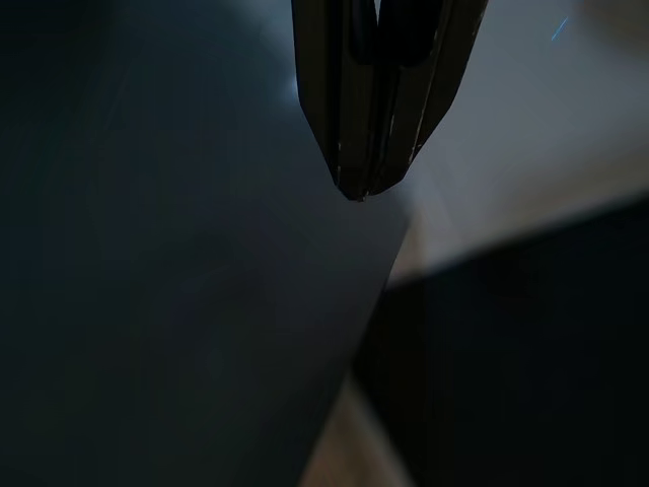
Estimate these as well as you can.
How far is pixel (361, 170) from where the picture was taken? 3.6 in
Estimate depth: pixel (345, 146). 3.3 in
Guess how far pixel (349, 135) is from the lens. 3.2 in
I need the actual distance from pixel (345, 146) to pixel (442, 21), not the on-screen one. 1.1 in
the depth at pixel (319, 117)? 3.1 in
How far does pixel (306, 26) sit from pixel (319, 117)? 0.7 in
